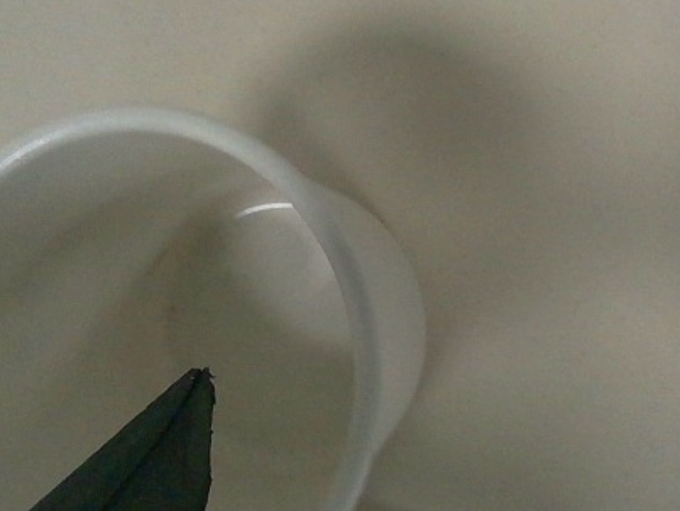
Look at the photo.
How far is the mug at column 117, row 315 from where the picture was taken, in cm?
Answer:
19.1 centimeters
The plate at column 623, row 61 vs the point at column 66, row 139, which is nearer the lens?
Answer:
the point at column 66, row 139
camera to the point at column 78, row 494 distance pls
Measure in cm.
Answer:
7.6 centimeters
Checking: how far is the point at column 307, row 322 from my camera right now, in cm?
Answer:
20.1 centimeters
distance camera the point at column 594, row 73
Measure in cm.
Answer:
18.3 centimeters
